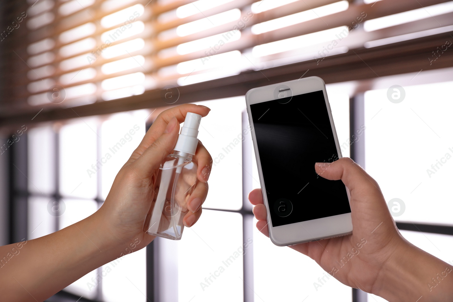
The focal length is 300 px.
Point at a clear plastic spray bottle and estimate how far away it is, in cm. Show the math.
Pixel: (175, 184)
Edge pixels: (160, 236), (194, 113)
Span in pixels = √((194 − 160)² + (236 − 113)²) = 128 px
True span ≈ 12.0 cm
Depth = focal length × true span / span in pixels = 300 × 12.0 / 128 = 28.1 cm
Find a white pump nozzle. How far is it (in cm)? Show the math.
Pixel: (189, 134)
Edge pixels: (184, 151), (194, 113)
Span in pixels = √((194 − 184)² + (151 − 113)²) = 39 px
True span ≈ 3.5 cm
Depth = focal length × true span / span in pixels = 300 × 3.5 / 39 = 26.9 cm
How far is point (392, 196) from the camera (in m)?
0.350
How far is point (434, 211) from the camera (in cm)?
33.3
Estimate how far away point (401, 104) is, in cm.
34.4
